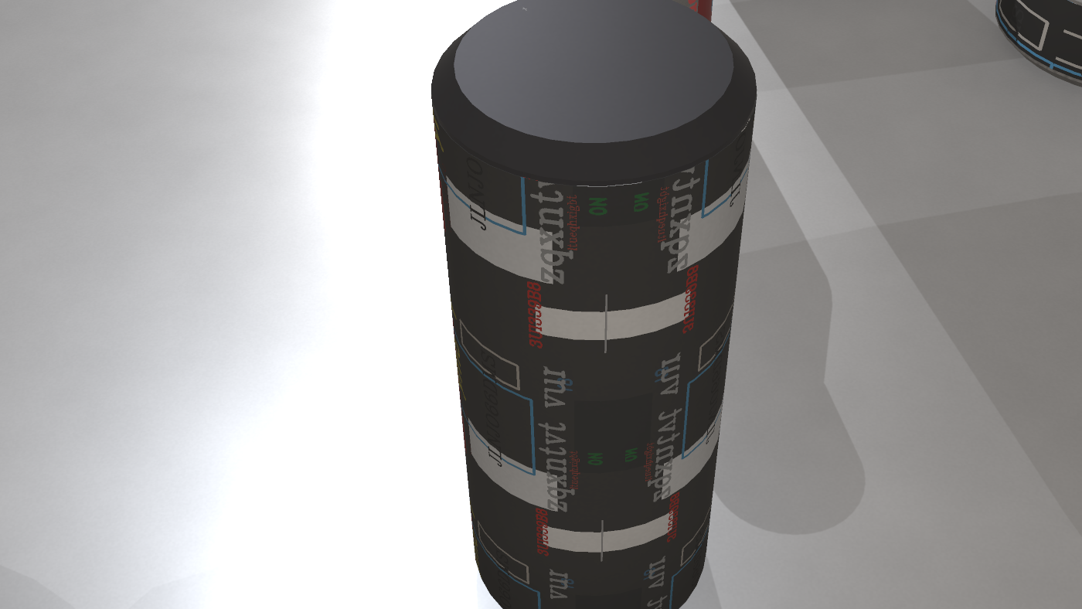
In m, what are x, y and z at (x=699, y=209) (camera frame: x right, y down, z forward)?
(0.025, -0.015, 0.206)

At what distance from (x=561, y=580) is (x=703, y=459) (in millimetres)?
39

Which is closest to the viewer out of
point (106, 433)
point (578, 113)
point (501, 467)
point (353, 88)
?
point (578, 113)

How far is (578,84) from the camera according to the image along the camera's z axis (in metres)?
0.207

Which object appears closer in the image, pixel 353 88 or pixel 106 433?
pixel 106 433

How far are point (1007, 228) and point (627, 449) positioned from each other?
19.4cm

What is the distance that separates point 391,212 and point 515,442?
0.544 ft

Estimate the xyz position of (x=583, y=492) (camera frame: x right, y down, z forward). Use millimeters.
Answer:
(8, 35, 247)

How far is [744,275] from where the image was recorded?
0.371m

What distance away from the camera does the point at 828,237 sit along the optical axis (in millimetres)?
382

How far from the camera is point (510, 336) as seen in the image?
0.224 meters

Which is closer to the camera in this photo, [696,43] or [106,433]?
[696,43]

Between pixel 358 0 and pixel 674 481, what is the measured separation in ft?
0.948

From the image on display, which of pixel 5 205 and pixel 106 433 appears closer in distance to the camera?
pixel 106 433

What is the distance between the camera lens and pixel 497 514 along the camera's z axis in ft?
0.869

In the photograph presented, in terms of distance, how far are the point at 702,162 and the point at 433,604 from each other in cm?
13.9

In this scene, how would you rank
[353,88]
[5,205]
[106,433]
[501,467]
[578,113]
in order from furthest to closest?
[353,88] > [5,205] > [106,433] > [501,467] > [578,113]

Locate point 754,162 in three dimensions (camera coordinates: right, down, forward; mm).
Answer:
(66, -44, 409)

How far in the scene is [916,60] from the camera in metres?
0.447

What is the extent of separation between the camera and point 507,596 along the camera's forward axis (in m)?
0.283

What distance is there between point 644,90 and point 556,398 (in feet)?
0.188

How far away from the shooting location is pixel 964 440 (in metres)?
0.326

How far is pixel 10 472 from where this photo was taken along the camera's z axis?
32.5cm
